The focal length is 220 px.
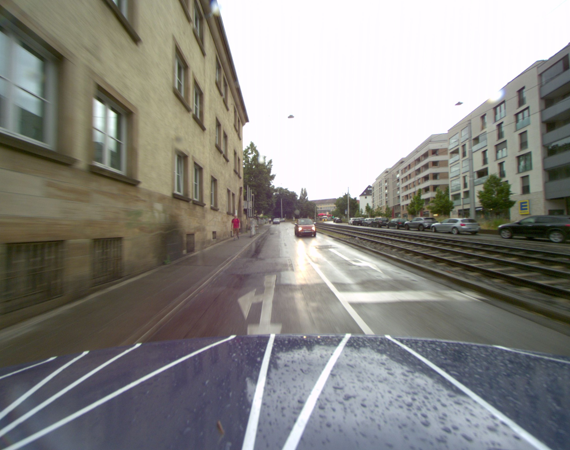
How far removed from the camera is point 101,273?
4679 mm

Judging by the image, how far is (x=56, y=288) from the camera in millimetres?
3563

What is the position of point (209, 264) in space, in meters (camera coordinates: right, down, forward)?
(-2.66, 1.39, 7.69)

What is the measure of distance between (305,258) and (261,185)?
30.8 meters

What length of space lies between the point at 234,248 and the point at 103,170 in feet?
25.0

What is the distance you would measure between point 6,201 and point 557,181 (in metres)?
41.4

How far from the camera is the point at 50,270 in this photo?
3518 mm

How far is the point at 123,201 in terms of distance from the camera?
16.8 ft

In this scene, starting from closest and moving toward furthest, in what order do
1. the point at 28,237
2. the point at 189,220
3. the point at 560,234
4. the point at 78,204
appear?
1. the point at 28,237
2. the point at 78,204
3. the point at 189,220
4. the point at 560,234

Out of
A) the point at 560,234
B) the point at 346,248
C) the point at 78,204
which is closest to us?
the point at 78,204

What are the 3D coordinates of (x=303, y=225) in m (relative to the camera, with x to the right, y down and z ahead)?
(1.48, 0.03, 19.19)

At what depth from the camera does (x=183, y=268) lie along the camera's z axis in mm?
7166

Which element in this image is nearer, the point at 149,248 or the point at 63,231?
the point at 63,231

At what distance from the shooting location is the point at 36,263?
3.31m

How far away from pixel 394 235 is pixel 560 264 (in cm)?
930

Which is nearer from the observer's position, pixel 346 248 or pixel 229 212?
pixel 346 248

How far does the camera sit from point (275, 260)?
8.45m

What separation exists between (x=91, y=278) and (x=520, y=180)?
44.4m

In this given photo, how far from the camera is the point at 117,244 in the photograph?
16.1 feet

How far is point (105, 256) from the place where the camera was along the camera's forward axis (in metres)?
4.66

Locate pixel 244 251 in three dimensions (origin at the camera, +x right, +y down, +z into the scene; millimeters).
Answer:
(-2086, 1339, 11128)

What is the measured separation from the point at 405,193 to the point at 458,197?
2830cm

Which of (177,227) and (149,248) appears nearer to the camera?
(149,248)
